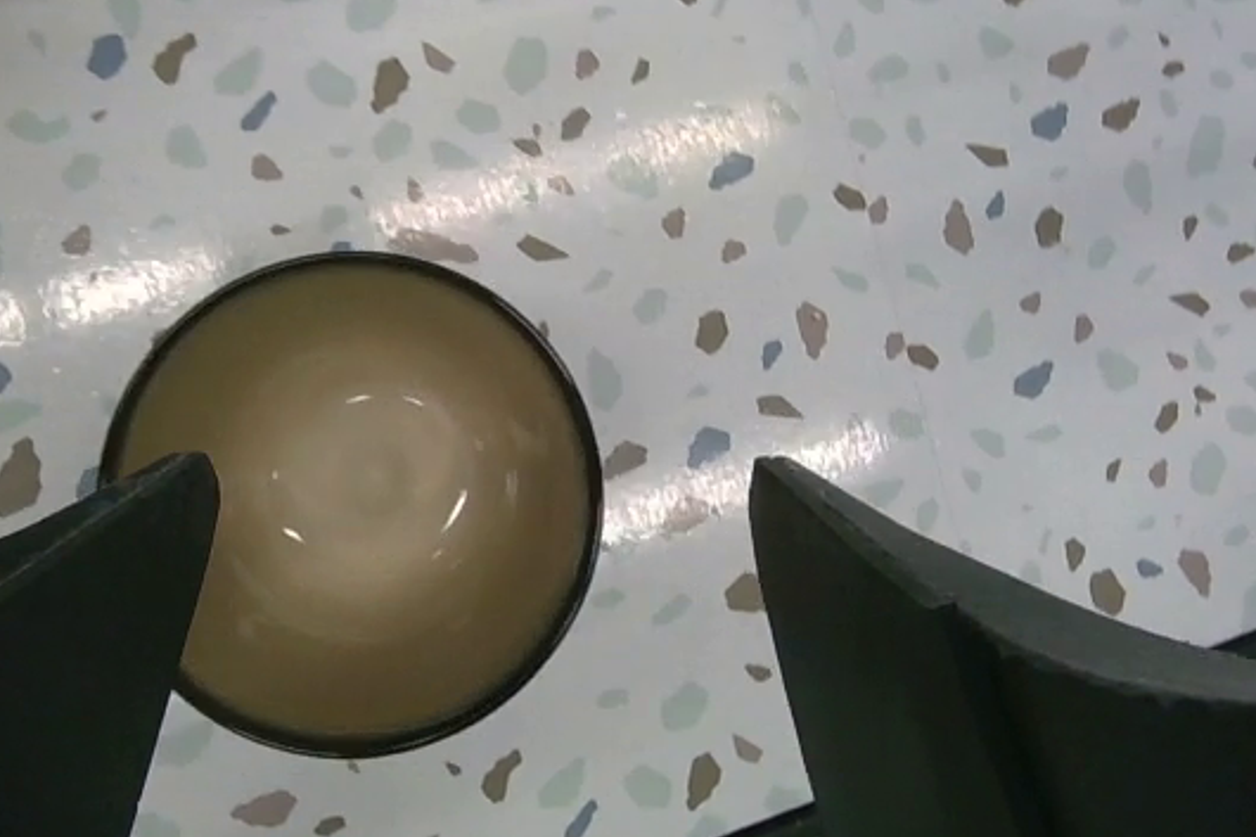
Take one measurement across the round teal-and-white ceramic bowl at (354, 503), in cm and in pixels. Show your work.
Actual size ≈ 12.1 cm
Opposite edges: (277, 266), (448, 733)
Size in pixels = sqrt((448 - 277)^2 + (733 - 266)^2) = 497 px
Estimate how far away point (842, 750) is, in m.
0.107
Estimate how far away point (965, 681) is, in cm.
7.8
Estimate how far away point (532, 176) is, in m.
0.333
